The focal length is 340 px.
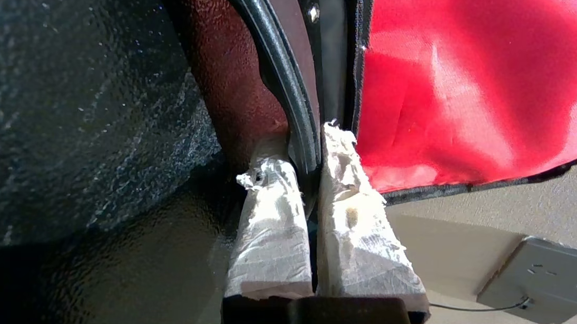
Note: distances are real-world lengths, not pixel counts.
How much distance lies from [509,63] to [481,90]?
2.0 centimetres

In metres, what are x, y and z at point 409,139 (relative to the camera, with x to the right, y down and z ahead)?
(0.078, -0.015, 0.223)

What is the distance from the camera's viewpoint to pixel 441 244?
1.463 feet

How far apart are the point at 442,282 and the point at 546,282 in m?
0.13

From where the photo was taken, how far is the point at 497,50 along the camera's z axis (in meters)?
0.19

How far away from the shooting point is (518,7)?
176mm

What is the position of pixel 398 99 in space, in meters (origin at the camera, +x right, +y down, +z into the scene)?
(0.065, -0.038, 0.203)

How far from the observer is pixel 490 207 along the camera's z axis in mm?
369

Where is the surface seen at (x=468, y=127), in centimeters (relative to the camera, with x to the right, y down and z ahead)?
(11.2, -2.2, 21.5)

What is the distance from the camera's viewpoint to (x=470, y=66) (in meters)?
0.20

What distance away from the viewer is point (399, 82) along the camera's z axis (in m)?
0.20

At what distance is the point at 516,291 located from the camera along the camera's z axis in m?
0.47

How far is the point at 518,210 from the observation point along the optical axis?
1.181 feet

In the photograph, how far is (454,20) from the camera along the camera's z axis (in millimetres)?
180
